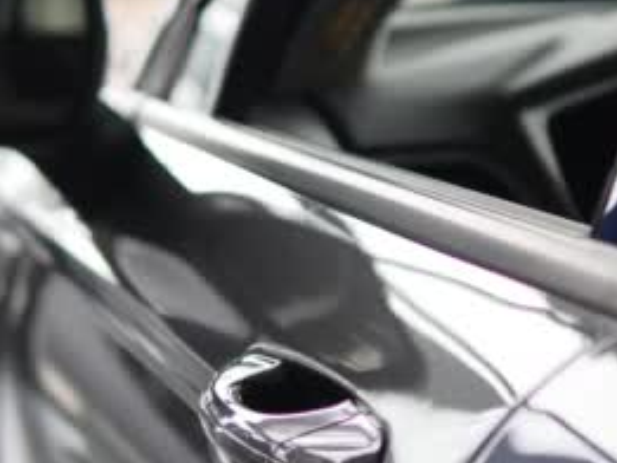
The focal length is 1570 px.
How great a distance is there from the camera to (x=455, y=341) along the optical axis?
80 cm

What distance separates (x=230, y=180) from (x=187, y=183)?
2.4 inches

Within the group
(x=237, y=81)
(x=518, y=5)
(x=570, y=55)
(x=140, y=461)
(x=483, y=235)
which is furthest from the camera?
(x=518, y=5)

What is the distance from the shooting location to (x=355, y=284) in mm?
920

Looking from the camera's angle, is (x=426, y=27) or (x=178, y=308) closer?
(x=178, y=308)

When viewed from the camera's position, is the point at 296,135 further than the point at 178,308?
Yes

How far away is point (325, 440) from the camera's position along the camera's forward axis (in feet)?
2.71

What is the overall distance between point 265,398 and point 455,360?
0.16 metres

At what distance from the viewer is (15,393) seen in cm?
134

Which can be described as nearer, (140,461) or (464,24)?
(140,461)

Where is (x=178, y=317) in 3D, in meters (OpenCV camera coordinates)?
(-0.09, 0.06, 1.06)

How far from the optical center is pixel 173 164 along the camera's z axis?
1269mm

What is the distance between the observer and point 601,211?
0.82 meters

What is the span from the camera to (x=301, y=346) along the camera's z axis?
92 centimetres

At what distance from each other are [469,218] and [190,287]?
25 cm

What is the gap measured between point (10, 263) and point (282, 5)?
35cm

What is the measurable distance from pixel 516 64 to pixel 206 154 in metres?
0.49

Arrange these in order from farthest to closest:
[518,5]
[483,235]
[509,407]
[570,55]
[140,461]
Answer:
[518,5] > [570,55] > [140,461] > [483,235] > [509,407]

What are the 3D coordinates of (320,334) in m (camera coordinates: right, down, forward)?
(0.01, 0.06, 0.91)

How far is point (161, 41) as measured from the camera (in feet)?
5.01

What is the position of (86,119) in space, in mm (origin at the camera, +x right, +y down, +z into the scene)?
(-191, -96, 1348)

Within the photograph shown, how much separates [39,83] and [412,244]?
536 mm

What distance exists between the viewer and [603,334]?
2.36ft
